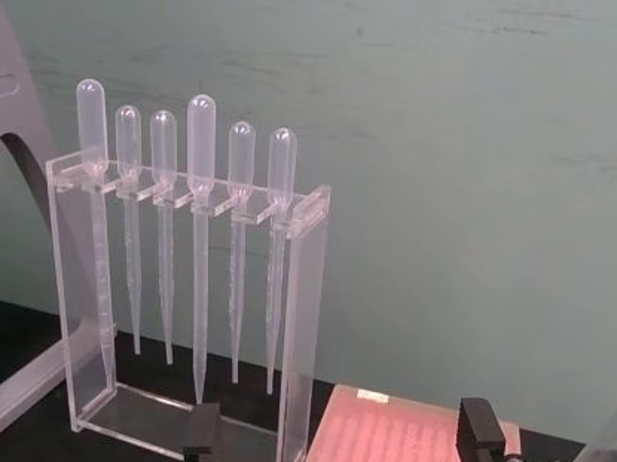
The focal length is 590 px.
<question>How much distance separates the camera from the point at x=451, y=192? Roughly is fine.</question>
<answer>Estimated at 27 inches.</answer>
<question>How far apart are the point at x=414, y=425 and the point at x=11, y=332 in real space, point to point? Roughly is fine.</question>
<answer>Roughly 14 inches.</answer>
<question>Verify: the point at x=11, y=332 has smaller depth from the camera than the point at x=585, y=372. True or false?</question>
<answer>true</answer>
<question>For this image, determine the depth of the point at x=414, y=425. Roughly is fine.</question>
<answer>Roughly 14 inches.</answer>
